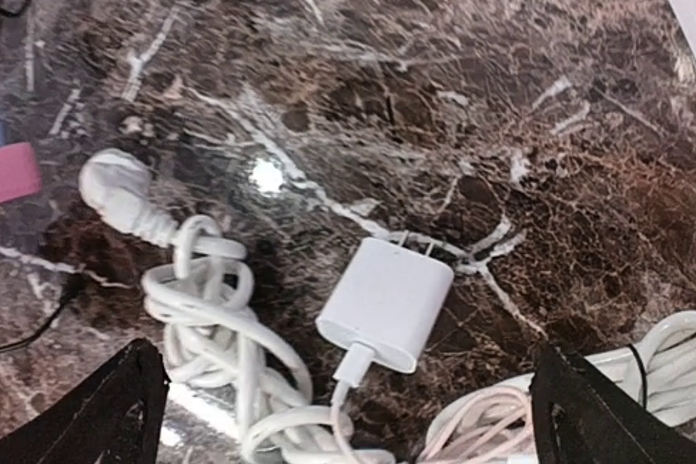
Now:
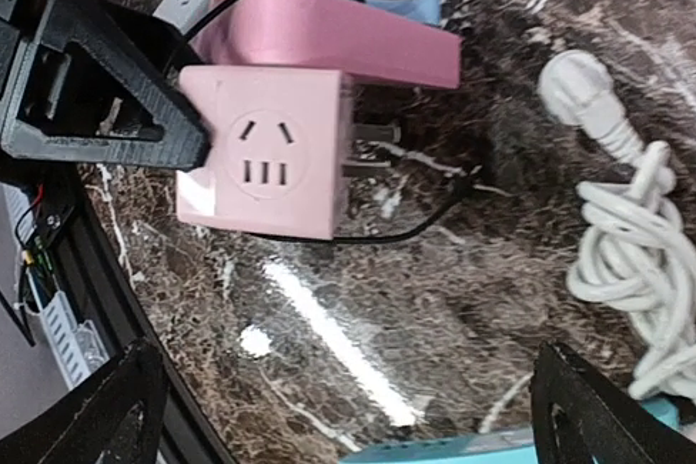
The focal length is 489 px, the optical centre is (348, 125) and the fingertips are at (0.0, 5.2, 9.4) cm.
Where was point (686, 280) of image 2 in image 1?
[248, 350]
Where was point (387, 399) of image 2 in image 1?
out of view
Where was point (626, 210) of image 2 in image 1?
[162, 297]
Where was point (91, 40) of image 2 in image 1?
out of view
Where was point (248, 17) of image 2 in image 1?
out of view
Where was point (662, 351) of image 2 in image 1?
[243, 423]
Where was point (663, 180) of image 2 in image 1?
[216, 251]
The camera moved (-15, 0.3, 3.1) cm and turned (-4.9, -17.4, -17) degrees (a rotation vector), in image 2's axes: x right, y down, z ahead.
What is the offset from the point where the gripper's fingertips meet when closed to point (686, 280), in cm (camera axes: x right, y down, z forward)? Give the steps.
Match in image 1: (248, 350)
Lens distortion: too large to triangulate
Depth by eye ≈ 16.5 cm
Right of the camera ≈ 14.2 cm
Down from the camera ≈ 6.5 cm
Offset = (right, down, depth) - fingertips = (14.2, 6.5, 16.5) - (0.0, 5.2, 9.4) = (14.2, 1.3, 7.1) cm
Between the fingers? no
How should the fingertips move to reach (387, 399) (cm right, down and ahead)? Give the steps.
Match in image 1: out of view, so can't triangulate
Depth by eye ≈ 24.1 cm
Right of the camera ≈ 2.1 cm
Down from the camera ≈ 15.1 cm
Offset = (right, down, depth) - fingertips = (2.1, 15.1, 24.1) - (0.0, 5.2, 9.4) = (2.1, 9.9, 14.7) cm
Between the fingers? no
